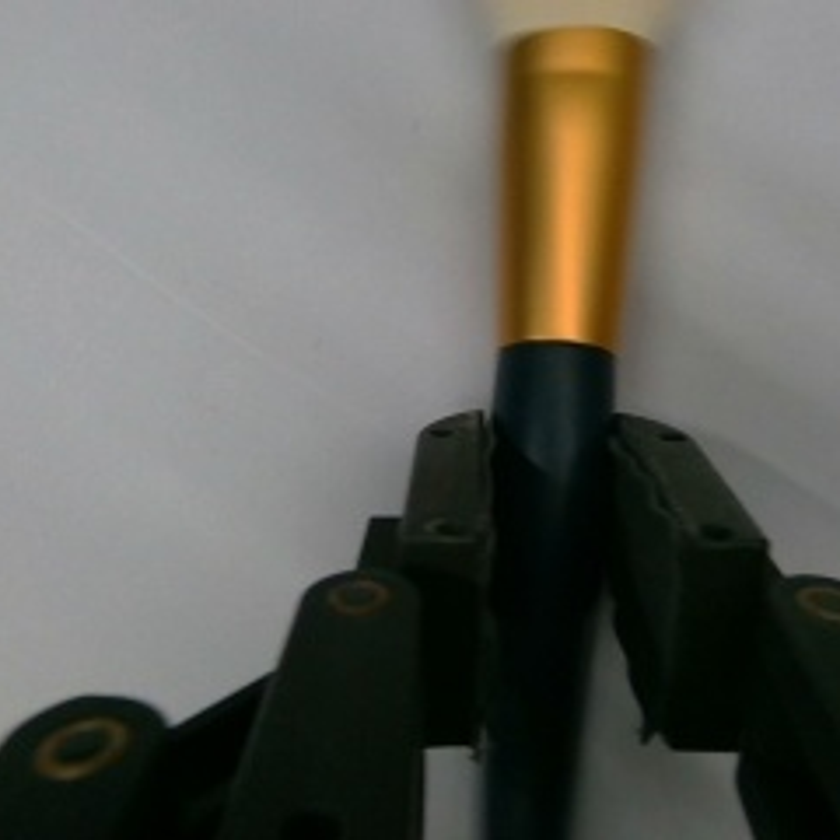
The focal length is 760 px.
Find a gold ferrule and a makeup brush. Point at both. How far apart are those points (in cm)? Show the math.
Gold ferrule: pixel (572, 117), depth ≈ 8.8 cm
Makeup brush: pixel (579, 43), depth ≈ 8.9 cm
Offset across the image ≈ 0.9 cm
Depth offset = 8.9 − 8.8 = 0.1 cm
Straight-line distance = √(offset across the image² + depth offset²) = √(0.9² + 0.1²) = 0.9 cm
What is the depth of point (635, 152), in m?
0.091
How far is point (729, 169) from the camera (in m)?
0.120
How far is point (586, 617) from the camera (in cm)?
8.5
